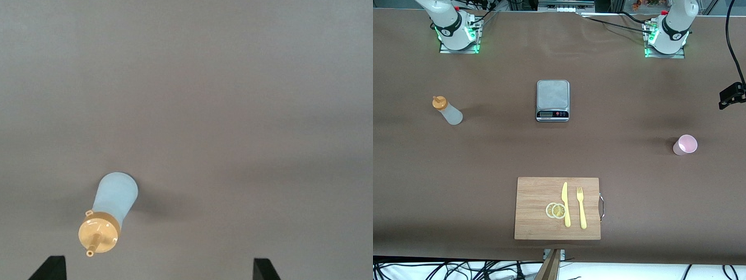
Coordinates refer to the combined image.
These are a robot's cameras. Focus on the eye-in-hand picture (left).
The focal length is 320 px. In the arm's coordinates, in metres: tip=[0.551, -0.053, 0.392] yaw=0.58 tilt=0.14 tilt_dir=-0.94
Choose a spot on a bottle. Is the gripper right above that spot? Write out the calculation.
Bottle: at (111, 213)
Spot straight below the gripper: (172, 125)
Gap right in the picture ≈ -0.085 m
Gap up in the picture ≈ -0.099 m
Picture right, in the arm's axes = (cos(yaw), sin(yaw)) = (cos(0.58), sin(0.58)) = (0.836, 0.548)
Picture up, in the arm's axes = (-sin(yaw), cos(yaw)) = (-0.548, 0.836)
Move = gap right × picture right + gap up × picture up = -0.085 × (0.836, 0.548) + (-0.099) × (-0.548, 0.836) = (-0.017, -0.129) m
New position = tip + move = (0.551, -0.053) + (-0.017, -0.129) = (0.534, -0.182) m
Length of the move = √((-0.017)² + (-0.129)²) = 0.130 m
Lined up (within 0.02 m)? 0.130 ≥ 0.02, so no
